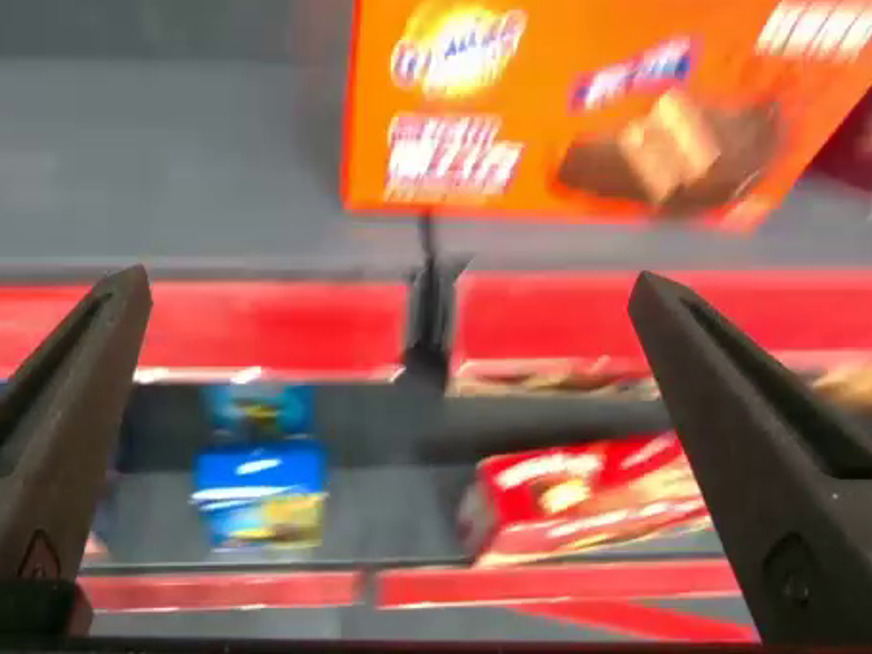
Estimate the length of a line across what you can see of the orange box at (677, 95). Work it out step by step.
Physical span ≈ 17.3 cm
Edge pixels: (349, 95), (861, 95)
Span in the image = 861 - 349 = 512 px
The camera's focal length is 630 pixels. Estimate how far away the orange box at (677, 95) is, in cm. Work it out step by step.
Distance from the camera = focal length · physical span / span in the image = 630 · 17.3 / 512 = 21.3 cm
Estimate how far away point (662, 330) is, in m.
0.113
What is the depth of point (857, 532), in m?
0.070
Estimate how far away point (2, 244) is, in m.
0.238
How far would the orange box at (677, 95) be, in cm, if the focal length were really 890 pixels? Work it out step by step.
Distance from the camera = focal length · physical span / span in the image = 890 · 17.3 / 512 = 30.1 cm
